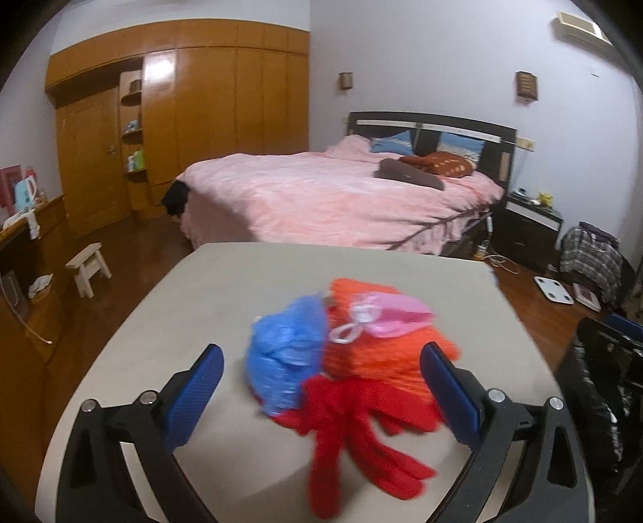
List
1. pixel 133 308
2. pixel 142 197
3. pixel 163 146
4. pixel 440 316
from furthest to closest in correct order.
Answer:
pixel 142 197 → pixel 163 146 → pixel 133 308 → pixel 440 316

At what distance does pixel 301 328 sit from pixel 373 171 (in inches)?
48.94

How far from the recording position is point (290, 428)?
173mm

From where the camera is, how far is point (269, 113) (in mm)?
2703

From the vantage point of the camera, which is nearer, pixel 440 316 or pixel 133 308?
pixel 440 316

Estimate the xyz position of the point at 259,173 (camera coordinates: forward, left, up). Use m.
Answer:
(0.858, 0.233, 0.379)

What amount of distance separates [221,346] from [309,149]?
3656mm

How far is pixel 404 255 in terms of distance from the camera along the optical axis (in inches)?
17.03

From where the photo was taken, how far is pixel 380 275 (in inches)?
14.67

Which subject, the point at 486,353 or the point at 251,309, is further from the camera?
the point at 251,309

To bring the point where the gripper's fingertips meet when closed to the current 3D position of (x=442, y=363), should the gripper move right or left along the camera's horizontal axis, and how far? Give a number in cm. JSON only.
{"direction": "right", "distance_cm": 4.8}

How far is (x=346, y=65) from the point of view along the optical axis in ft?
7.386

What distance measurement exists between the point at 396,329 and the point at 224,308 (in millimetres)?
217

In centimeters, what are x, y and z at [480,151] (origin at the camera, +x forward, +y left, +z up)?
(155.3, -132.8, 102.2)

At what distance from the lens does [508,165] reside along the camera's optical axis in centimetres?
145.3

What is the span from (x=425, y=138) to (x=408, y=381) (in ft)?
7.830

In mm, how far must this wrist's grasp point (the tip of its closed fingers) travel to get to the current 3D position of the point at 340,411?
85

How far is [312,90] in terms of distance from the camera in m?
2.824

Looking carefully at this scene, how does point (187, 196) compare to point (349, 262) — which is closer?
point (349, 262)

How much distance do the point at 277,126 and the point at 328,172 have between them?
2.406m

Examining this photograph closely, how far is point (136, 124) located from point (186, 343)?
10.037ft

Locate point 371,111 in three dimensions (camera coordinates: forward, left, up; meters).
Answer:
(2.327, -0.569, 1.860)

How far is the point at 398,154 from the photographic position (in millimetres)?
1925

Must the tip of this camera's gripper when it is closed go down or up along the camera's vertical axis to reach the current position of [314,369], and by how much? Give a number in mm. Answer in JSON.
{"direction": "down", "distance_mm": 37}

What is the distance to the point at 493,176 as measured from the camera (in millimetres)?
1575

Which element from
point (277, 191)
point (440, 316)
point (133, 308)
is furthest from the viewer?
point (133, 308)

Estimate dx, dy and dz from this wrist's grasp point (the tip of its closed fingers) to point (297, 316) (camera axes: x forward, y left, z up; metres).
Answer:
(0.042, 0.016, 0.005)
